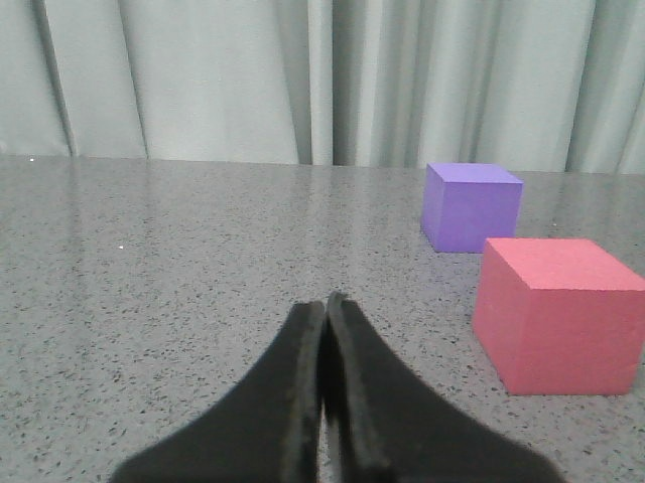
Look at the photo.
**How far does the spot at (590,378) lie from the point of view of this shot?**
9.5 inches

**Between the spot at (390,377) and the spot at (353,264), which is further from where the shot was taken?**
the spot at (353,264)

**How far do you reckon the spot at (353,264) is from the spot at (370,249)?**
1.4 inches

**Length of the straight line joining the spot at (590,378) and the spot at (48,251)?**
14.5 inches

